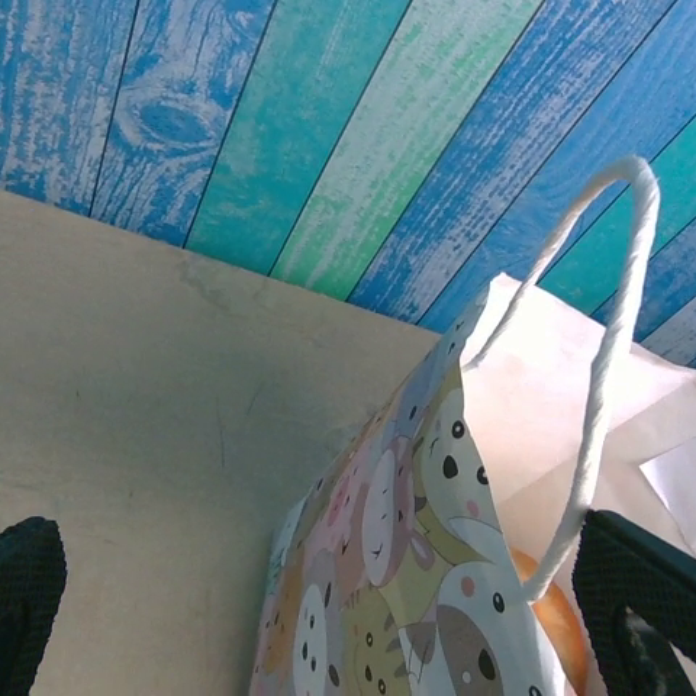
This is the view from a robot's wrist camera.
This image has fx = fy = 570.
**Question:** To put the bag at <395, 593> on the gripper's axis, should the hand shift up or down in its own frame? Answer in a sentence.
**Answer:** For pointing at the bag at <395, 593>, the required vertical shift in the end effector's frame is down.

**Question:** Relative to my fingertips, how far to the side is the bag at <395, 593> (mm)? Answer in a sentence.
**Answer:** Taken left-right from the claw, the bag at <395, 593> is located 25 mm right.

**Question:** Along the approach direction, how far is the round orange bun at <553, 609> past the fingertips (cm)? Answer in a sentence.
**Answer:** Measured along the approach axis, the fingertips are short of the round orange bun at <553, 609> by 11 cm.

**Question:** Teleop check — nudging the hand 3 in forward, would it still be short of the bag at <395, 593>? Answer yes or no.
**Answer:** no

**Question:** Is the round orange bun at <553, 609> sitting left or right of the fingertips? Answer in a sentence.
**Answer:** To line up with the round orange bun at <553, 609>, the gripper must shift right.

